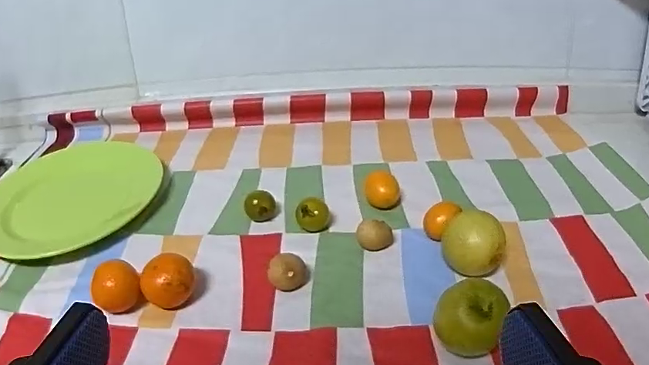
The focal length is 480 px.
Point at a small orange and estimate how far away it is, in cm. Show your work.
Location: (167, 279)
Endpoints: (167, 252), (167, 309)
Size in the image = 309 − 252 = 57 px
True size ≈ 4.1 cm
Distance from the camera = focal length × true size / size in the image = 480 × 4.1 / 57 = 34.5 cm
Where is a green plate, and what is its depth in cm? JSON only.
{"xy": [77, 195], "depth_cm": 47.3}
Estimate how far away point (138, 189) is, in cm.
46.1
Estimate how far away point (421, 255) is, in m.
0.369
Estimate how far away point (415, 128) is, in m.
0.572
